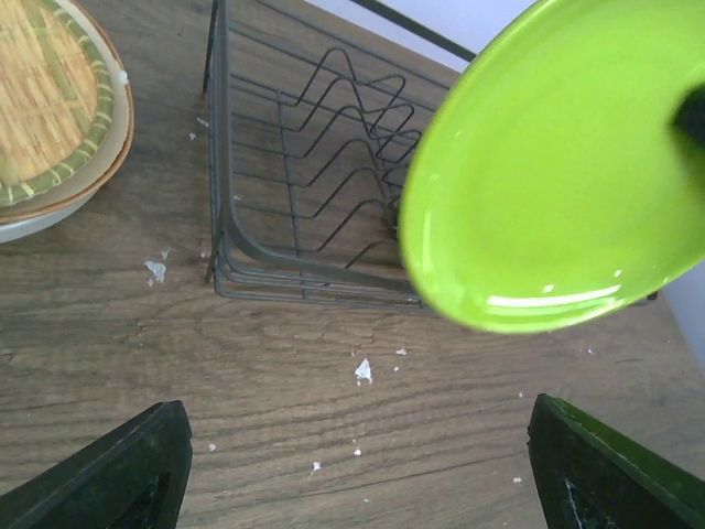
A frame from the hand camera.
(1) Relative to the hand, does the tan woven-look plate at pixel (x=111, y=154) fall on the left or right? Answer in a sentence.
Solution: Compared with the jaws, the tan woven-look plate at pixel (x=111, y=154) is off to the left.
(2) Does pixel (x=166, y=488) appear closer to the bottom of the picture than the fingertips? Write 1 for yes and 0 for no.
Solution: 1.
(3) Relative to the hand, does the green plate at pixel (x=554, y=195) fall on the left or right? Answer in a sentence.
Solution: Compared with the jaws, the green plate at pixel (x=554, y=195) is off to the right.
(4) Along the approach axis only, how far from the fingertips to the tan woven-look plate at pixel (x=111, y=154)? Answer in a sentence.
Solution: The axial distance from the jaws to the tan woven-look plate at pixel (x=111, y=154) is 186 mm.
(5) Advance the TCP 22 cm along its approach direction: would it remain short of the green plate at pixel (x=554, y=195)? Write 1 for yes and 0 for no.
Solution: 0
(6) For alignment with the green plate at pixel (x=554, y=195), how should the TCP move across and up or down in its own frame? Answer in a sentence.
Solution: To center the green plate at pixel (x=554, y=195) on the tool axis, the gripper moves 81 mm right and 24 mm up.
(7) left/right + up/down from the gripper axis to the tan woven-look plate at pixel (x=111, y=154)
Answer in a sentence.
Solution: To center the tan woven-look plate at pixel (x=111, y=154) on the tool axis, the gripper moves 146 mm left and 26 mm up.
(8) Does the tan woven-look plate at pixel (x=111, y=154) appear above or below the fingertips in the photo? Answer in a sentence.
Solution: The tan woven-look plate at pixel (x=111, y=154) appears above the fingertips in the photo.
